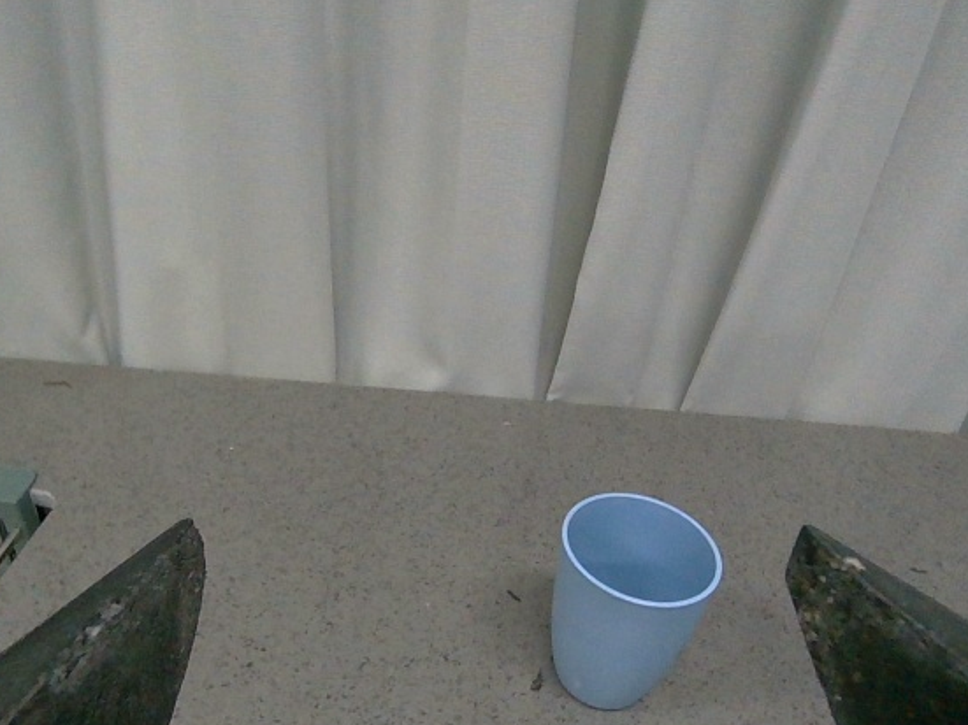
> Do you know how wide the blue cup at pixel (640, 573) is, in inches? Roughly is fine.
3 in
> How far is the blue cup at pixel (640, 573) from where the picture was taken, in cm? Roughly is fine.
40 cm
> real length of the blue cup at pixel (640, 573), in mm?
115 mm
